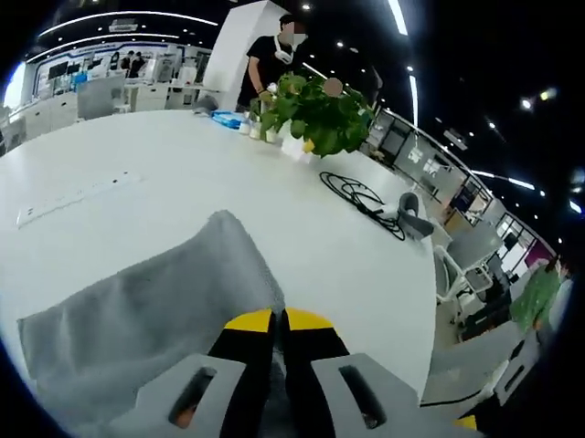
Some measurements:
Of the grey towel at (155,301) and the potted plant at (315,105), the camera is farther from the potted plant.
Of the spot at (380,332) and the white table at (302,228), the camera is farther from the white table at (302,228).
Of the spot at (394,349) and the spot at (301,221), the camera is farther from the spot at (301,221).
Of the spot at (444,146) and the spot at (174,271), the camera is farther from the spot at (444,146).
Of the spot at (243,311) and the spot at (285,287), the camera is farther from the spot at (285,287).
